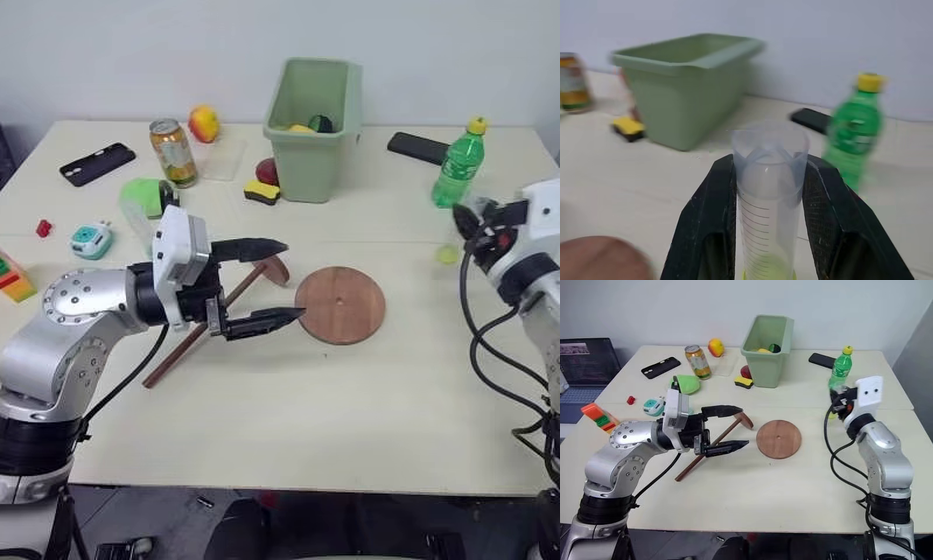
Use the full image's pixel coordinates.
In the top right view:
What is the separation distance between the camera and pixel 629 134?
0.402 meters

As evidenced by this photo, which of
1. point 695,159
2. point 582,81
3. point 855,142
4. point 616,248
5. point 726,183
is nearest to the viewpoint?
point 726,183

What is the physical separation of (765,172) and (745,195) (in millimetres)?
17

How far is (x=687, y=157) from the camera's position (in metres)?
0.382

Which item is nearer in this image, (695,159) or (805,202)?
(805,202)

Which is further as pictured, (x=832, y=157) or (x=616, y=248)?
(x=832, y=157)

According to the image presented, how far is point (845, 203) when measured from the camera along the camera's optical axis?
0.211 feet

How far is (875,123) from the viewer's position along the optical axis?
27.5 cm

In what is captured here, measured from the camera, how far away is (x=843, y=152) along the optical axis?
0.297 m

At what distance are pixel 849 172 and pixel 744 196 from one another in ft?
0.865

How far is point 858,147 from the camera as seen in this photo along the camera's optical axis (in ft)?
0.941

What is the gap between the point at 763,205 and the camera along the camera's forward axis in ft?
0.286

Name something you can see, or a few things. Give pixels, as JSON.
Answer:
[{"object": "clear tube", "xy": [768, 193]}]

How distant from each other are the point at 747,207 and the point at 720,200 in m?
0.029

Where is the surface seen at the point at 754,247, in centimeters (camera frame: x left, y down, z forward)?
(-0.6, 5.2, 10.7)

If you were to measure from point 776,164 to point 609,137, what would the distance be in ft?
1.430

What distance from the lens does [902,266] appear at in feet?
0.178

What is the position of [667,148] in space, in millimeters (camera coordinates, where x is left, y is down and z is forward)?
(130, 18, 399)
